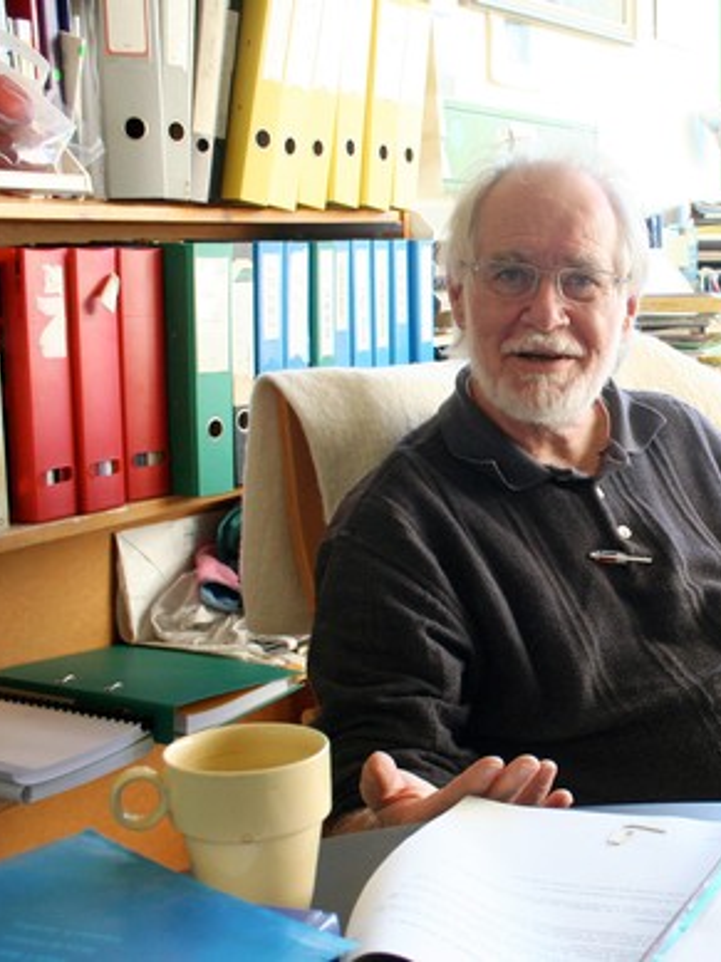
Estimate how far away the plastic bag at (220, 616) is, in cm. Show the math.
Opposite edges: (144, 615), (307, 645)
True size ~ 26.0 cm
Size in pixels = sqrt((307 - 144)**2 + (645 - 615)**2) = 166 px
Focal length ~ 1450 px
Distance from the camera = focal length * true size / size in pixels = 1450 * 26.0 / 166 = 227.1 cm
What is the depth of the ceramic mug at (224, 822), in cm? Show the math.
Opposite edges: (109, 807), (331, 807)
True size ~ 10.4 cm
Size in pixels = 331 - 109 = 222 px
Distance from the camera = focal length * true size / size in pixels = 1450 * 10.4 / 222 = 67.9 cm
